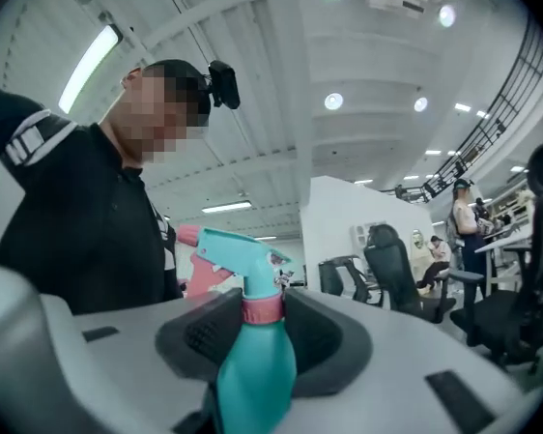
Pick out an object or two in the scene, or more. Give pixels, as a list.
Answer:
- pink collar (261, 308)

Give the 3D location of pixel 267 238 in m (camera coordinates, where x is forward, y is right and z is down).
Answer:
(5.561, -0.161, 0.817)

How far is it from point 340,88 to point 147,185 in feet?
12.448

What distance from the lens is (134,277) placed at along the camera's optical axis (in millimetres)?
207

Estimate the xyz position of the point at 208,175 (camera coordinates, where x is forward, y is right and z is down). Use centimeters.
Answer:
(230.9, -107.5, -71.4)

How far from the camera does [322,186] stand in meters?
3.232

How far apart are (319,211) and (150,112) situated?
325.9 cm

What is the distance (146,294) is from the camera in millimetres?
226

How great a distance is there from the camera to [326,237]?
3.038m

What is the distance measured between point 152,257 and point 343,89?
95.99 inches

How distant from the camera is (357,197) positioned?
304.5 cm

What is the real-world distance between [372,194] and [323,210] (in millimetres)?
1246

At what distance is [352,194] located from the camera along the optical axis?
307.1 cm

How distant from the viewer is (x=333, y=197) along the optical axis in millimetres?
3148

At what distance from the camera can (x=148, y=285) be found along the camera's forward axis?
236mm
